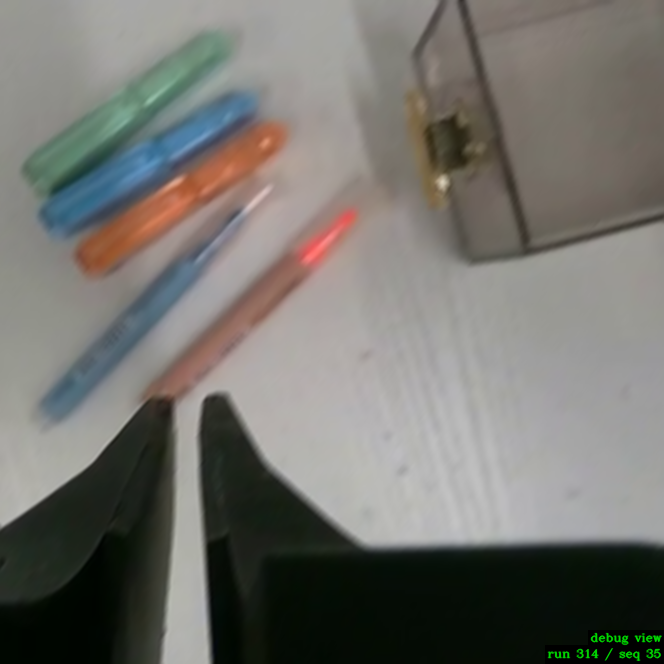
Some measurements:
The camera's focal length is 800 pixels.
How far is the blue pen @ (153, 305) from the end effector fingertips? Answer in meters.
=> Approx. 0.136 m.
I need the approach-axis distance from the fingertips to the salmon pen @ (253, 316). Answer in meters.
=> Approx. 0.099 m.
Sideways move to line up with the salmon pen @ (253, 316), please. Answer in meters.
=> Right by 0.019 m.
